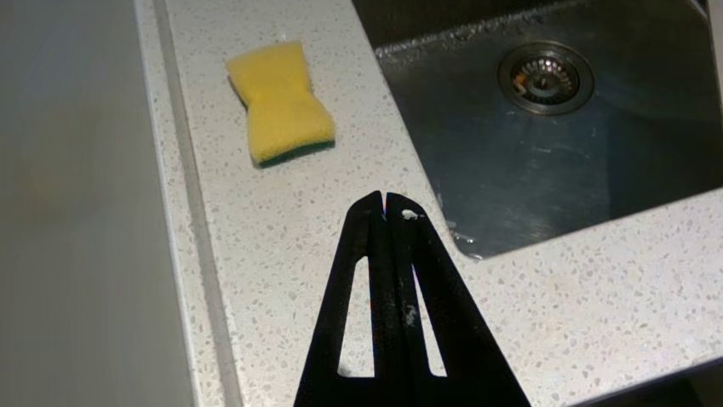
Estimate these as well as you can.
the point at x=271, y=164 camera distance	38.6 centimetres.
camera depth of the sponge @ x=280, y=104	39.2 centimetres.
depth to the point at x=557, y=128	64.1 centimetres.
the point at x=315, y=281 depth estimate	33.6 centimetres.
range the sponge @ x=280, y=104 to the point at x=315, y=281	13.3 centimetres.
